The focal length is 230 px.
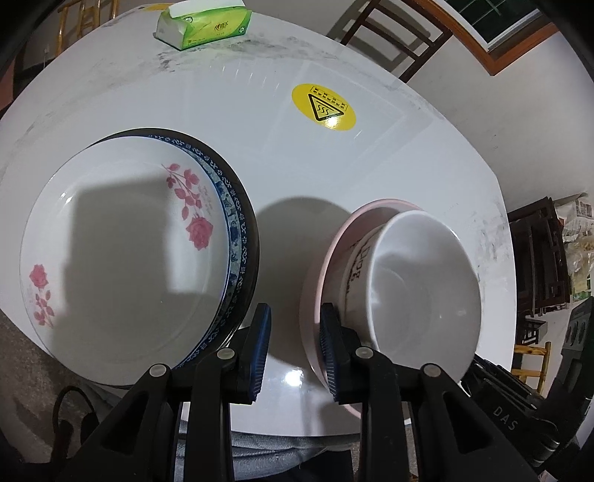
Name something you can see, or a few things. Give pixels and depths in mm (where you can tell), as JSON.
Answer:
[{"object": "white bowl", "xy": [419, 281], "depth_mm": 168}, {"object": "pink dish", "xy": [316, 274]}, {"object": "yellow heat-warning sticker", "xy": [324, 106], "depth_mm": 264}, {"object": "blue-patterned plate", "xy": [232, 222]}, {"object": "green tissue pack", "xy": [202, 24]}]

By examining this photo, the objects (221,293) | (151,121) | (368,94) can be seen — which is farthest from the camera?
(368,94)

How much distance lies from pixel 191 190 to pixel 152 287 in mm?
75

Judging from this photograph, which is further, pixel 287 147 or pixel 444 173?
pixel 444 173

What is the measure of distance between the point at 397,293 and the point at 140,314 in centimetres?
20.0

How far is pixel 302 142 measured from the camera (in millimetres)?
232

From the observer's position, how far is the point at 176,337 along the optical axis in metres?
0.133

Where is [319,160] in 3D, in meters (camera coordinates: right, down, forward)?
(0.025, -0.099, 0.233)

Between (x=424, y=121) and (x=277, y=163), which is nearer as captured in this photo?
(x=277, y=163)

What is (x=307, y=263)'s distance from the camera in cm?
19.9

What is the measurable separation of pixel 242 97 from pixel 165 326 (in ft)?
0.826

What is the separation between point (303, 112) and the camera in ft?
0.807

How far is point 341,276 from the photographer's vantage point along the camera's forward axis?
0.388ft

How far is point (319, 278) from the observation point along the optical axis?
112 millimetres

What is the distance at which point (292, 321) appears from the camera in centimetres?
18.2

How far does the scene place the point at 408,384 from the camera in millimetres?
63

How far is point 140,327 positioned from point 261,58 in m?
0.375

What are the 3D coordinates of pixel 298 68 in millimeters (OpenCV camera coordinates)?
(4, -291, 275)
